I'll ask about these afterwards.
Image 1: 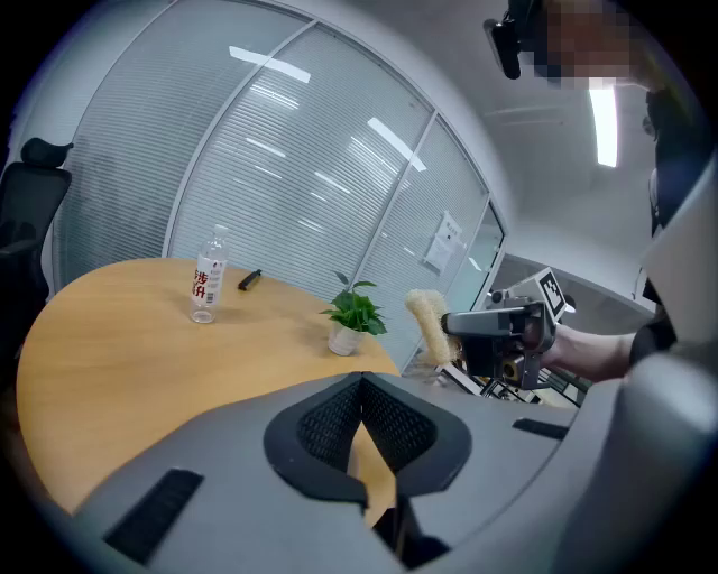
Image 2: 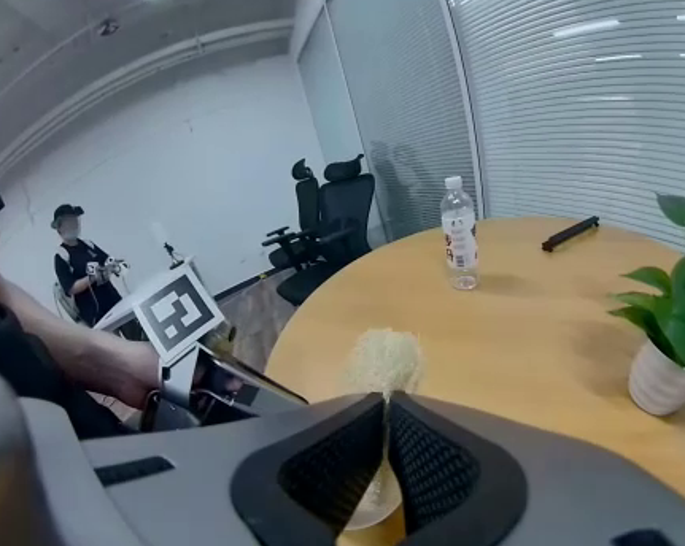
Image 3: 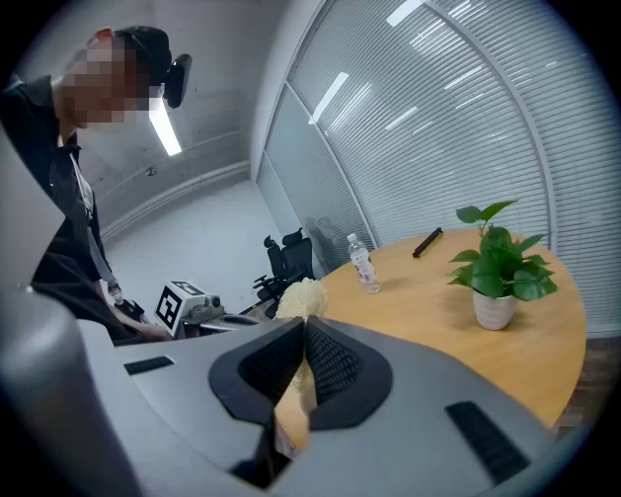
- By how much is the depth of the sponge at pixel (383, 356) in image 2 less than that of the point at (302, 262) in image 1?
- 30.6 inches
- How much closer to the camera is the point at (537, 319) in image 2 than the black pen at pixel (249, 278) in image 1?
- 12.6 inches
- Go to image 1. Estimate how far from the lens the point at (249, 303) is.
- About 19.7 inches
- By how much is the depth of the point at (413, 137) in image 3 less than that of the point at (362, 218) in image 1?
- 15.7 inches
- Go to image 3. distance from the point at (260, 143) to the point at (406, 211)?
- About 85.6 inches
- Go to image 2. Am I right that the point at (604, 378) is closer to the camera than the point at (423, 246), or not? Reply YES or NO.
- YES
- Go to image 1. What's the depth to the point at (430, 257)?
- About 46.5 inches
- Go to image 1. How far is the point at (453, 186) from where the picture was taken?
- About 42.6 inches
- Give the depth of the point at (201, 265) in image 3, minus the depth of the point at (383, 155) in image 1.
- 64.2 inches
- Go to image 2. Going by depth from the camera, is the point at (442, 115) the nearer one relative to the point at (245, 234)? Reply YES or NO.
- YES
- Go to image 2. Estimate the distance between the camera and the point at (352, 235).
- About 57.4 inches
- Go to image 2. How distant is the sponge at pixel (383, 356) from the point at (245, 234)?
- About 115.7 inches
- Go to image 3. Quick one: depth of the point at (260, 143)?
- About 73.6 inches
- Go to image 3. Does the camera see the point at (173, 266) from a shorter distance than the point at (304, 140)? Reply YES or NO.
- NO
